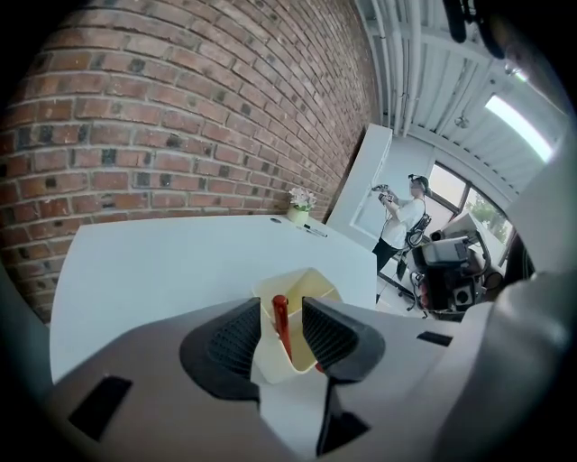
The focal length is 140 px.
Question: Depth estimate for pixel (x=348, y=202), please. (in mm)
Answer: 1377 millimeters.

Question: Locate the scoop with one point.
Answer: I don't see any scoop in this image.

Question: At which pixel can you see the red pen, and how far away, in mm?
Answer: (x=279, y=318), 106 millimeters

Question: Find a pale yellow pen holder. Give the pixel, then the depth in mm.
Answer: (x=313, y=286), 202 millimeters

